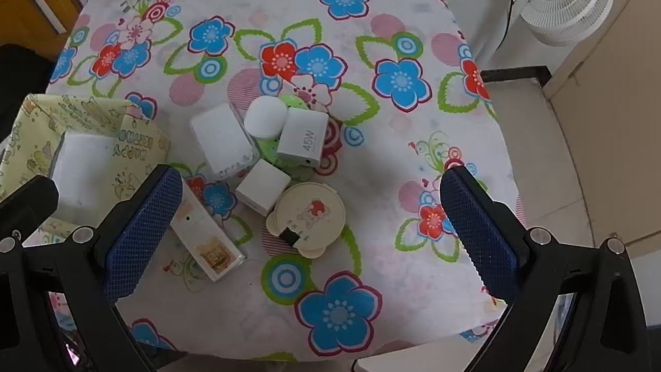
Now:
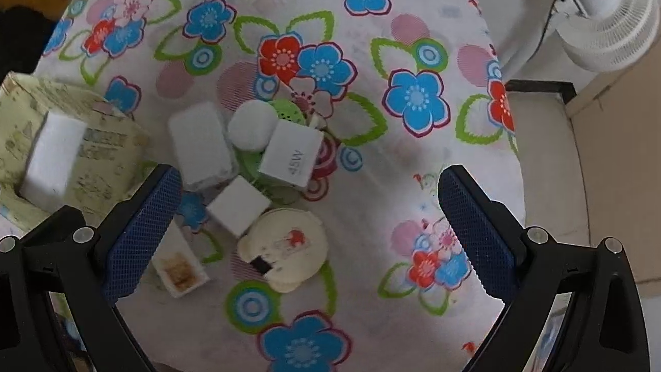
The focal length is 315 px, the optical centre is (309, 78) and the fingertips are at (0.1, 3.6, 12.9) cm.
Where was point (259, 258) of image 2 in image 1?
[287, 230]
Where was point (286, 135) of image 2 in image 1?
[298, 120]
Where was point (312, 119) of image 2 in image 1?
[315, 108]
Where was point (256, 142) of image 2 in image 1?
[271, 130]
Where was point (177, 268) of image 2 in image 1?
[213, 252]
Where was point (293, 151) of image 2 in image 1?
[306, 131]
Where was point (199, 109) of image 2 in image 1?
[217, 109]
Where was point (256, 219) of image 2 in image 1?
[280, 195]
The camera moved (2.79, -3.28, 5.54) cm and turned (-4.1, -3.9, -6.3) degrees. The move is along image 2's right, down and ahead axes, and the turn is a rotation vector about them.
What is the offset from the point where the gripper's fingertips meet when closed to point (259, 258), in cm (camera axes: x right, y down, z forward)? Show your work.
In image 1: (287, 230)
Lens distortion: too large to triangulate
Depth ≈ 25.3 cm
Right of the camera ≈ -4.6 cm
Down from the camera ≈ 16.6 cm
From the fingertips = (right, down, depth) − fingertips = (-4.6, 16.6, 25.3) − (0.1, 3.6, 12.9) = (-4.7, 13.0, 12.4) cm
Between the fingers? no
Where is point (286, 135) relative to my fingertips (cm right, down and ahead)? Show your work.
In image 1: (298, 120)
Lens distortion: small
With the camera's turn undone = (298, 120) rotated by (4.1, 3.9, 6.3) degrees = (316, 97)
Disparity in y = 97 − 135 = -38 px
Pixels from centre = 97 − 78 = 19 px
Depth = (focal length × move down − pixels from centre × move ahead) / disparity = (315 × (-3.28) − 19 × 5.54) / (-38) = (-1033.2 − 105.26) / (-38) = -1138.46 / (-38) = 30.0 cm
Right of the camera = (x − centre x) × depth / focal length = (286 − 309) × 30.0 / 315 = -2.2 cm
Down from the camera = (y − centre y) × depth / focal length = (135 − 78) × 30.0 / 315 = 5.4 cm
From the fingertips = (right, down, depth) − fingertips = (-2.2, 5.4, 30.0) − (0.1, 3.6, 12.9) = (-2.3, 1.8, 17.1) cm
Between the fingers? no
